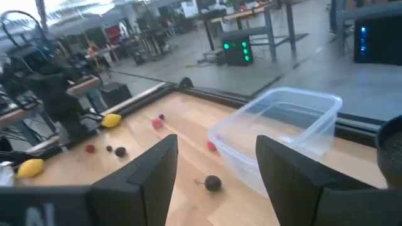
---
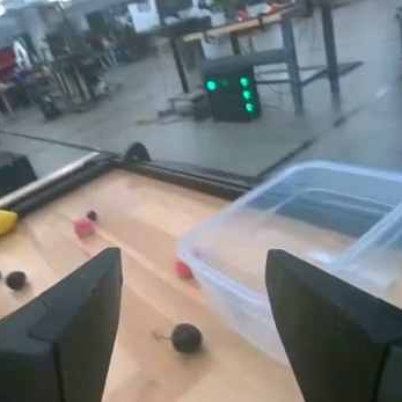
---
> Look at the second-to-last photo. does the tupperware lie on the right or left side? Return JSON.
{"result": "right"}
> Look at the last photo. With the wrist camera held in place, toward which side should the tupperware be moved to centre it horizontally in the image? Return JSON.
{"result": "left"}
